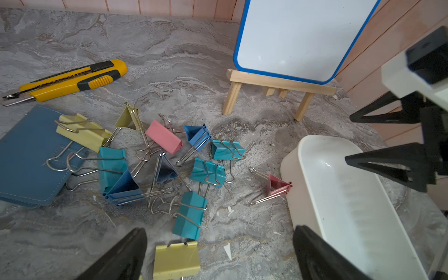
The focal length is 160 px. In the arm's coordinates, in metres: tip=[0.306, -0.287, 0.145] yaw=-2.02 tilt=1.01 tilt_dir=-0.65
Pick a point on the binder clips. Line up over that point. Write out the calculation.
Binder clips: at (164, 137)
Going straight down, the gripper lands at: (192, 234)
Offset right in the picture ≈ -0.051 m
Offset up in the picture ≈ 0.115 m
Picture right, in the arm's axes = (cos(yaw), sin(yaw)) = (cos(-2.02), sin(-2.02)) = (-0.434, -0.901)
Picture up, in the arm's axes = (-sin(yaw), cos(yaw)) = (0.901, -0.434)
Move = offset right × picture right + offset up × picture up = -0.051 × (-0.434, -0.901) + 0.115 × (0.901, -0.434) = (0.126, -0.004) m
New position = tip + move = (0.306, -0.287) + (0.126, -0.004) = (0.432, -0.291) m
Distance to move = √(0.126² + (-0.004)²) = 0.126 m
Lined up before the move (within 0.02 m)? 0.126 ≥ 0.02, so no
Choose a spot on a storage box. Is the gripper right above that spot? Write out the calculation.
Storage box: at (315, 154)
Going straight down, the gripper lands at: (192, 234)
Offset right in the picture ≈ 0.238 m
Offset up in the picture ≈ 0.133 m
Picture right, in the arm's axes = (cos(yaw), sin(yaw)) = (cos(-2.02), sin(-2.02)) = (-0.434, -0.901)
Picture up, in the arm's axes = (-sin(yaw), cos(yaw)) = (0.901, -0.434)
Move = offset right × picture right + offset up × picture up = 0.238 × (-0.434, -0.901) + 0.133 × (0.901, -0.434) = (0.017, -0.272) m
New position = tip + move = (0.306, -0.287) + (0.017, -0.272) = (0.323, -0.559) m
Distance to move = √(0.017² + (-0.272)²) = 0.273 m
Lined up (within 0.02 m)? 0.273 ≥ 0.02, so no
